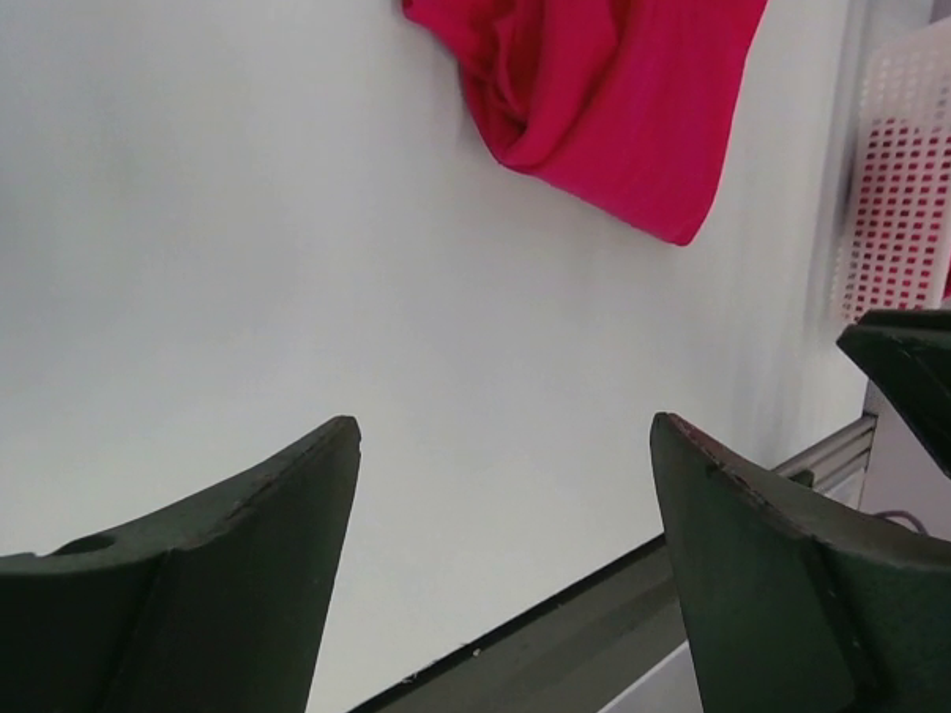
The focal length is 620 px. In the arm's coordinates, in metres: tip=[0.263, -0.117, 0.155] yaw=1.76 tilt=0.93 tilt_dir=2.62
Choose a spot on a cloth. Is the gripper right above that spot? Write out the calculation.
Cloth: pixel (604, 73)
Going straight down, the gripper lands at: (276, 338)
Offset right in the picture ≈ 0.143 m
Offset up in the picture ≈ 0.112 m
Picture right, in the arm's axes = (cos(yaw), sin(yaw)) = (cos(1.76), sin(1.76)) = (-0.188, 0.982)
Picture up, in the arm's axes = (-sin(yaw), cos(yaw)) = (-0.982, -0.188)
Move = offset right × picture right + offset up × picture up = 0.143 × (-0.188, 0.982) + 0.112 × (-0.982, -0.188) = (-0.137, 0.119) m
New position = tip + move = (0.263, -0.117) + (-0.137, 0.119) = (0.126, 0.002) m
Length of the move = √((-0.137)² + 0.119²) = 0.181 m
Lined up (within 0.02 m)? 0.181 ≥ 0.02, so no
